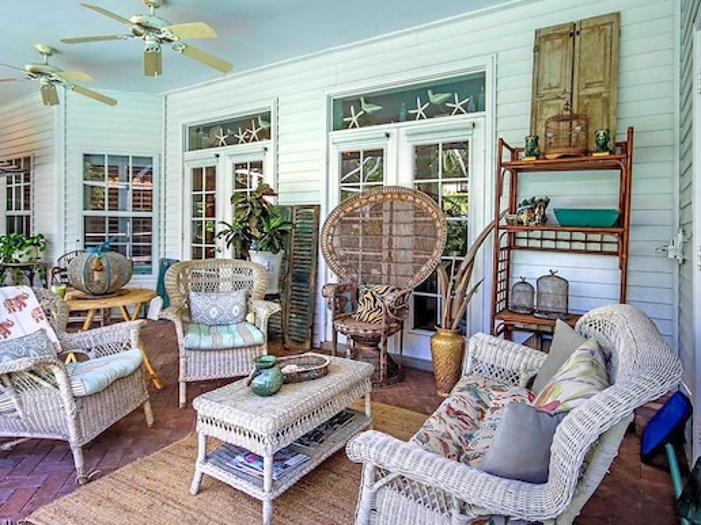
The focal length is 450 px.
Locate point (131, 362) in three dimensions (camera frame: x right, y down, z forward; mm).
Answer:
(-1244, 570, 2620)

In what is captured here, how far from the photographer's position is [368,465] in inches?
55.8

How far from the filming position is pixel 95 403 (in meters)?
2.40

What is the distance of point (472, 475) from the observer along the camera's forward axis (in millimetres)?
1253

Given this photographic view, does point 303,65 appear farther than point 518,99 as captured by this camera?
Yes

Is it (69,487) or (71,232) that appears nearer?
(69,487)

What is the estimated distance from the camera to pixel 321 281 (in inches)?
184

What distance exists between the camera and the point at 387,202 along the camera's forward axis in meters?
3.90

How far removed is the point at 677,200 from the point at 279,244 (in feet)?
10.8

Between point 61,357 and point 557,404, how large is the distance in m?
3.15

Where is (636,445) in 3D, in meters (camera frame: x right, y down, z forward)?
(1.68, 1.07, 2.58)

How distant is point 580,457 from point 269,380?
136 cm

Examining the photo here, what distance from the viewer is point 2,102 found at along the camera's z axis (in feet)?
22.2

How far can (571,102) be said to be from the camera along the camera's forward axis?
10.6 ft

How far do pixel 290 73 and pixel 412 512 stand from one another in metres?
4.52

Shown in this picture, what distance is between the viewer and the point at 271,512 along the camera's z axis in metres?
1.87

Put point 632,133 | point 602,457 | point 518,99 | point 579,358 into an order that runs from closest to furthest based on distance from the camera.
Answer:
point 602,457, point 579,358, point 632,133, point 518,99

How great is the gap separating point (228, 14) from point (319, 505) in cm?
371

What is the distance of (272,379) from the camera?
82.2 inches

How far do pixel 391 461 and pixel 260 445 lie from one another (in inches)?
28.3

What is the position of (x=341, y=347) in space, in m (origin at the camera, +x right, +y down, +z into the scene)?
(-0.08, 0.86, 4.54)

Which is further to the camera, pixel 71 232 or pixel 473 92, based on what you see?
pixel 71 232

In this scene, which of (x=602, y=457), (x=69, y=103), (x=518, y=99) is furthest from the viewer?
(x=69, y=103)
